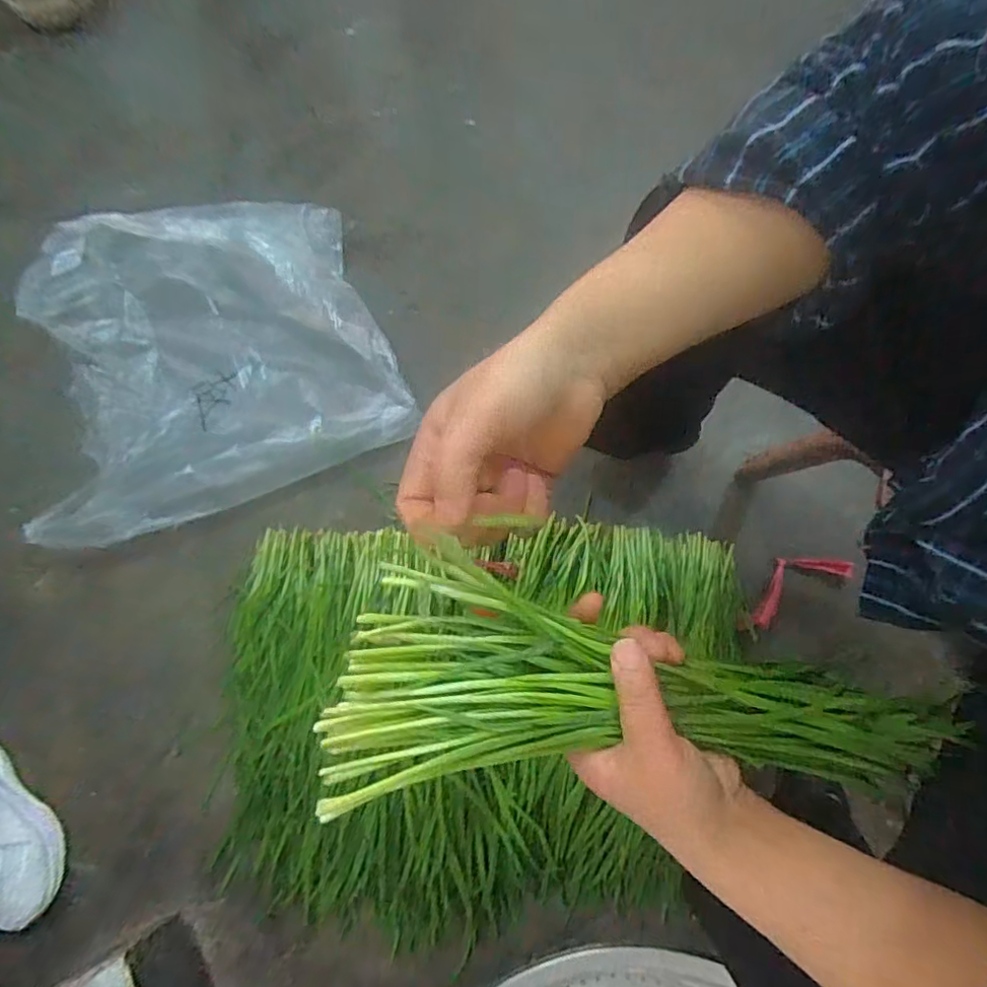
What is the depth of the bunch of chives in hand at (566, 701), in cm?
30.5
